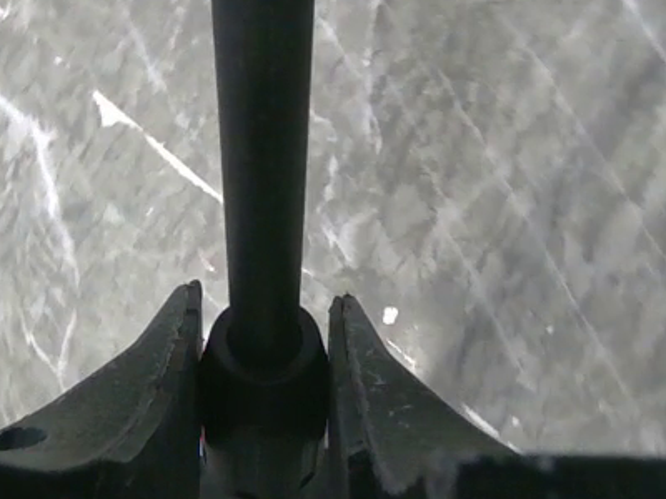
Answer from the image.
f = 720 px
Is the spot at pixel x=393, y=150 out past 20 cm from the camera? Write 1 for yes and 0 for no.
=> 1
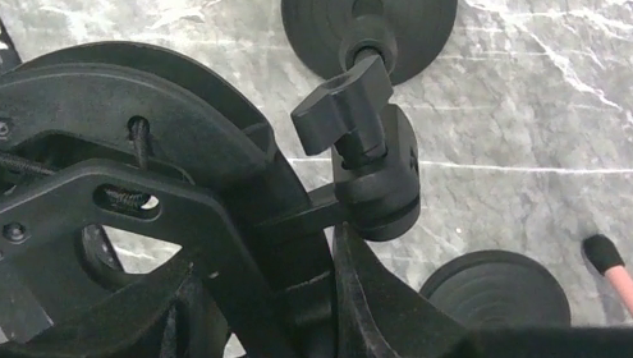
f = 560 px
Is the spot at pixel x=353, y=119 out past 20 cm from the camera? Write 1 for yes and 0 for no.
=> 0
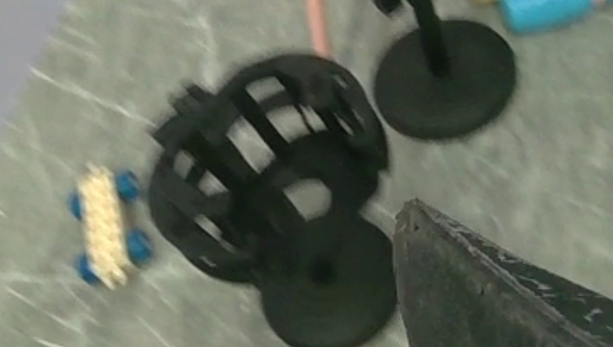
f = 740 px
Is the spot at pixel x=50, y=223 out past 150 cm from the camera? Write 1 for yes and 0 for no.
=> 0
